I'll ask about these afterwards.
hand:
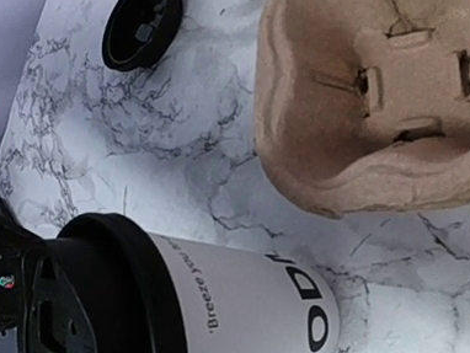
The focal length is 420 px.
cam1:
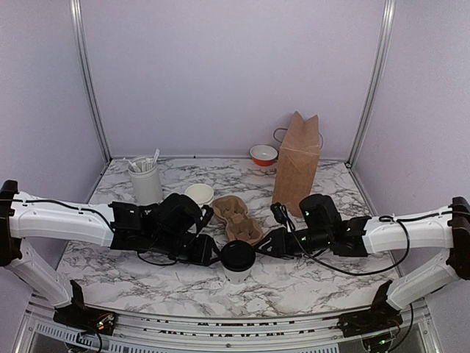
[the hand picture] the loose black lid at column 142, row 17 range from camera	33.6 centimeters
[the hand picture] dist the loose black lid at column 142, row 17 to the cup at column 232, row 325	29.0 centimeters
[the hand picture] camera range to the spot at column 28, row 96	54.4 centimeters
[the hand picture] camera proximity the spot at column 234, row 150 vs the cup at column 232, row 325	the cup at column 232, row 325
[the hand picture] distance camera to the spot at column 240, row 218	23.5 centimeters
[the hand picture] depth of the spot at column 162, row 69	31.3 centimeters
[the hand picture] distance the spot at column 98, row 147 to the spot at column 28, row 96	26.3 centimeters
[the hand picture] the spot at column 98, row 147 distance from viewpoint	36.3 centimeters
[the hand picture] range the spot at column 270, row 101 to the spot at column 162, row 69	17.7 centimeters
